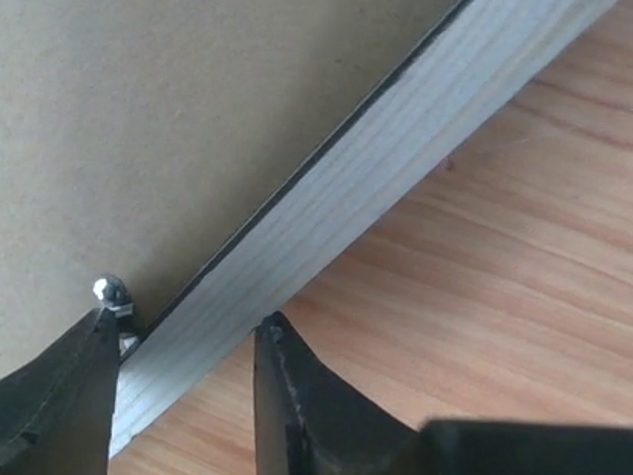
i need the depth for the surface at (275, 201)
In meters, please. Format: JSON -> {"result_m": 0.124}
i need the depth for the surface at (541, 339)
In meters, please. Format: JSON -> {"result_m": 0.154}
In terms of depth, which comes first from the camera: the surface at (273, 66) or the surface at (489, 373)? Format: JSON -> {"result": "surface at (273, 66)"}
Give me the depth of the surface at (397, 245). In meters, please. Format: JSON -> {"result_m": 0.146}
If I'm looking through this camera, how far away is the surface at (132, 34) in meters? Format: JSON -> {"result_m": 0.121}
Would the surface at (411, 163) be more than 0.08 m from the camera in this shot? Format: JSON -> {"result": true}
